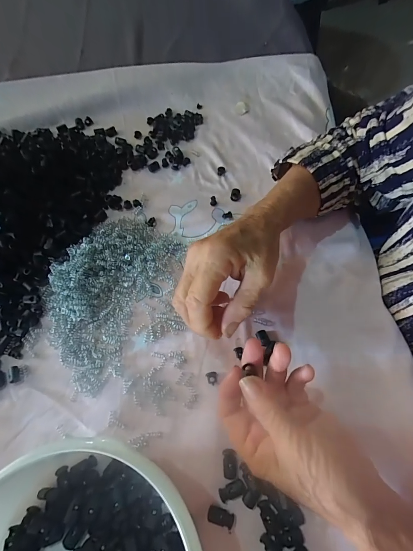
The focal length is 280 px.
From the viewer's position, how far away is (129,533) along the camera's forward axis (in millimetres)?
204

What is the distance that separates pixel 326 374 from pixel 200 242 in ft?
0.555

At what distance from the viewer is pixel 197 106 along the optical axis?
0.417 m

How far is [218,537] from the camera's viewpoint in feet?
0.716

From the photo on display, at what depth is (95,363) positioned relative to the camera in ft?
0.891

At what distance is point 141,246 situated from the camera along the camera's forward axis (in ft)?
1.045

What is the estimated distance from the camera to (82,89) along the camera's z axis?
40.5 centimetres

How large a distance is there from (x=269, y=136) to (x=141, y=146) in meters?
0.181

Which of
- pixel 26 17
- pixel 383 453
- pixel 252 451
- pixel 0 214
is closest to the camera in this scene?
pixel 252 451

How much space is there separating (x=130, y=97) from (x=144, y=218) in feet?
0.699

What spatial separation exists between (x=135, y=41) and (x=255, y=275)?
0.699 meters

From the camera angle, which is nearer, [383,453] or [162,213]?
[383,453]

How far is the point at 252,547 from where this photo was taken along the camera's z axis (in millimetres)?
216

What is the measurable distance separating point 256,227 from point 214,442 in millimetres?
190

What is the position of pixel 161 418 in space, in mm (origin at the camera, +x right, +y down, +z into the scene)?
(-41, 131, 253)

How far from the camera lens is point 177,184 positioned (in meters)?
0.363

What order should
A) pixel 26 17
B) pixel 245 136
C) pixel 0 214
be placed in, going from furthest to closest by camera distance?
pixel 26 17
pixel 245 136
pixel 0 214

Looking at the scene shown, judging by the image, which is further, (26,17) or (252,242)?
(26,17)

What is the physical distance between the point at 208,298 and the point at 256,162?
0.242 metres

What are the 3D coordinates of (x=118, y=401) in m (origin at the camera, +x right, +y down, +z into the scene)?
(-0.082, 0.117, 0.256)

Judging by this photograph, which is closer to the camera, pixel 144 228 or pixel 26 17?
pixel 144 228

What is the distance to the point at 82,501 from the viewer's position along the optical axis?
0.221m

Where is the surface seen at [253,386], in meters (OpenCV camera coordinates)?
(0.035, 0.082, 0.206)
